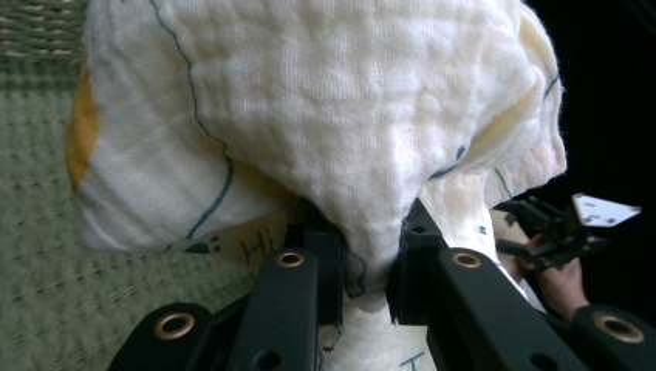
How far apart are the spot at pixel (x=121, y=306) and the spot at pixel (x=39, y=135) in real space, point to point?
14.9 cm

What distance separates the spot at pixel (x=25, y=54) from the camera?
27.1 cm

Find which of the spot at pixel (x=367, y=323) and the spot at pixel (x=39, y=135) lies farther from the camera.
the spot at pixel (x=39, y=135)

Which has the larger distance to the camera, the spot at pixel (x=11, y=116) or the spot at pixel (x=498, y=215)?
the spot at pixel (x=498, y=215)

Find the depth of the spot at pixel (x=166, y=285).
27.1 cm

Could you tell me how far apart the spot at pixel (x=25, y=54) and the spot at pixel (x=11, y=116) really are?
5.6 cm

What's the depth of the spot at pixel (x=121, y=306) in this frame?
24.8 cm

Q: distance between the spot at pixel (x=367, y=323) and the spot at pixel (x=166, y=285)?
22.8 cm

